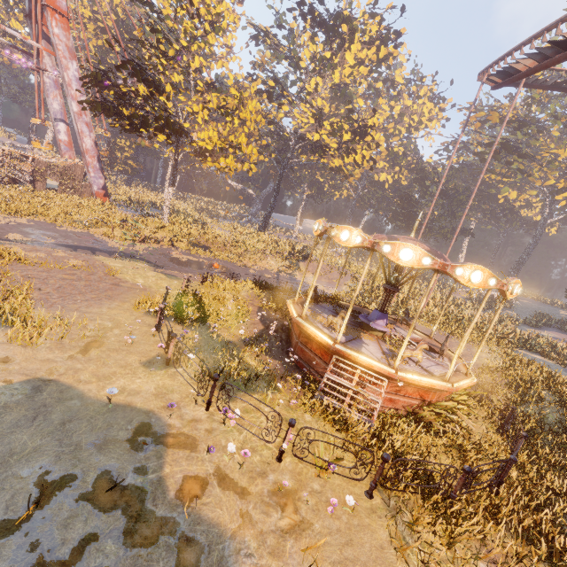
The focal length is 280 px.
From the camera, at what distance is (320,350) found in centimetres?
1028

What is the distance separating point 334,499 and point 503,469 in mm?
4876

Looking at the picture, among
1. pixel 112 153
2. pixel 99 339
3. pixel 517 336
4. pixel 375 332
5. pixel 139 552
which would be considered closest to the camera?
pixel 139 552

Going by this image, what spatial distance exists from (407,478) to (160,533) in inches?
209

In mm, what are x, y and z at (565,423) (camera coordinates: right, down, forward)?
(10529, 5239, 10578)

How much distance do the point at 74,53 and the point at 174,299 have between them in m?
28.7

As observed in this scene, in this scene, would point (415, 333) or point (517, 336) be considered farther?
point (517, 336)

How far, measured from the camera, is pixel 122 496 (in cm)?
449

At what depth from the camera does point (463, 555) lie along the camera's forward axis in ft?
17.4

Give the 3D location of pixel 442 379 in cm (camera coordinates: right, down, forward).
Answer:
(529, 320, 943)

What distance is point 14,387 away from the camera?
579cm

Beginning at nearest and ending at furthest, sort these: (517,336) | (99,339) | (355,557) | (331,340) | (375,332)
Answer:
(355,557) < (99,339) < (331,340) < (375,332) < (517,336)

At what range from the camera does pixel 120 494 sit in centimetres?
450

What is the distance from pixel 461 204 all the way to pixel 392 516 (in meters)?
51.3

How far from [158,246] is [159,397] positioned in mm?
19204

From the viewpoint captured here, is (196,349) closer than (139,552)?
No

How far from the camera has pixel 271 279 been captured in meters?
24.6

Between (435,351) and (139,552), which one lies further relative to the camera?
(435,351)

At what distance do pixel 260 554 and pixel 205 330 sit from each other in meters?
7.33

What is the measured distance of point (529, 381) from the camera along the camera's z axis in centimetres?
1313

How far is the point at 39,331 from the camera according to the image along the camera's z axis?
7363 millimetres

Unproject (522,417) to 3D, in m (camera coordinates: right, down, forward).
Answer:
(9.19, 5.16, 10.91)

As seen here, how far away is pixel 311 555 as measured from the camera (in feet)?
13.9
